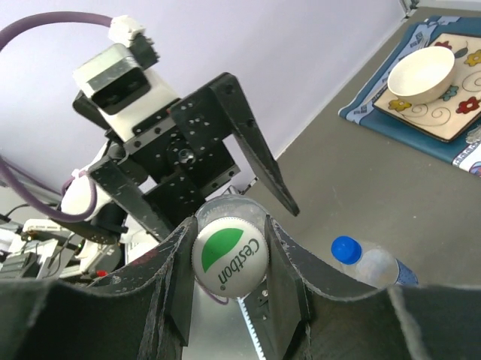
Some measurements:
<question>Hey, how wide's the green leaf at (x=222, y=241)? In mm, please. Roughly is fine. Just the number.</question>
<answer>10</answer>
